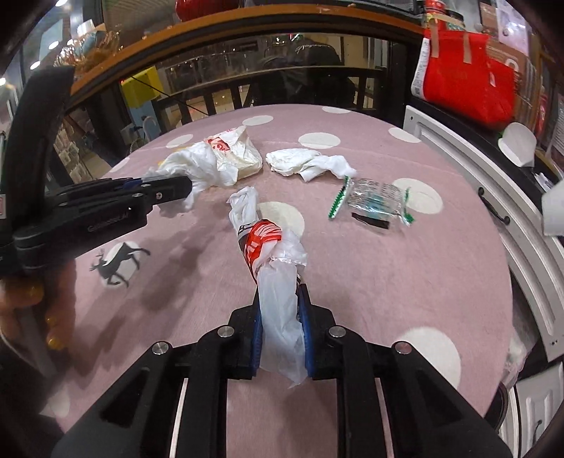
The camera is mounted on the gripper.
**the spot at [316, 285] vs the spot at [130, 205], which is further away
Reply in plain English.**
For the spot at [316, 285] versus the spot at [130, 205], the deeper object is the spot at [316, 285].

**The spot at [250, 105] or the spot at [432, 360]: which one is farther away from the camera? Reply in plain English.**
Checking the spot at [250, 105] against the spot at [432, 360], the farther from the camera turns out to be the spot at [250, 105].

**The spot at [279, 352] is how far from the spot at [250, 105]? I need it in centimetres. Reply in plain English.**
The Euclidean distance from the spot at [250, 105] to the spot at [279, 352] measures 118.4 cm.

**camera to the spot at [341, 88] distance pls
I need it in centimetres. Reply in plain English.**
The picture puts the spot at [341, 88] at a depth of 98.6 cm.

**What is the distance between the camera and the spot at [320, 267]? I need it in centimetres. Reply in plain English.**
In camera coordinates, the spot at [320, 267] has a depth of 18.2 cm.

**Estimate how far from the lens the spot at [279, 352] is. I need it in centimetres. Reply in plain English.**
Along the camera's viewing axis, the spot at [279, 352] is 9.0 cm out.

